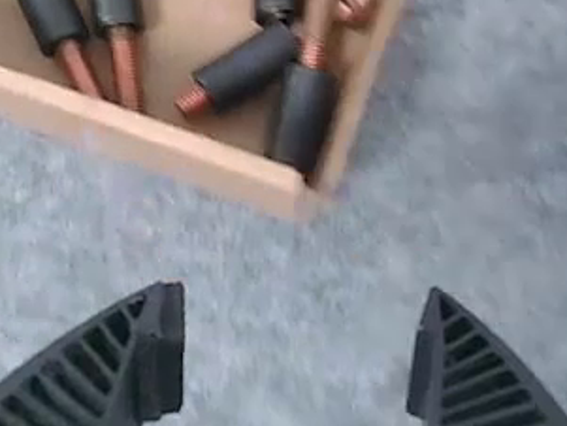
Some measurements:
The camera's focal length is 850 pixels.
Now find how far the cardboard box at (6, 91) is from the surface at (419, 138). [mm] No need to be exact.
roughly 138 mm
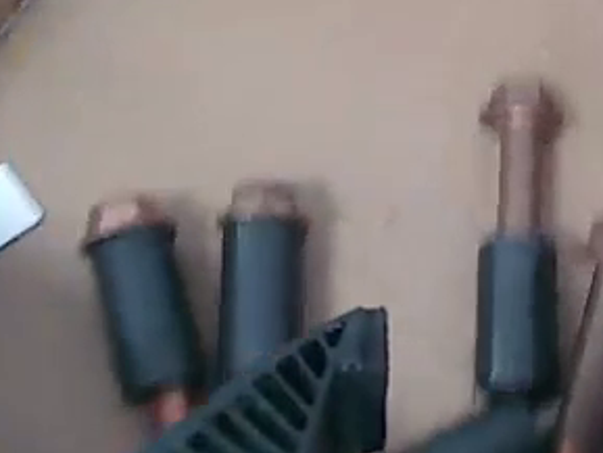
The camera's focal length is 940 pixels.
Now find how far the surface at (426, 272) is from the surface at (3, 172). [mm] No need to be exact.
roughly 102 mm
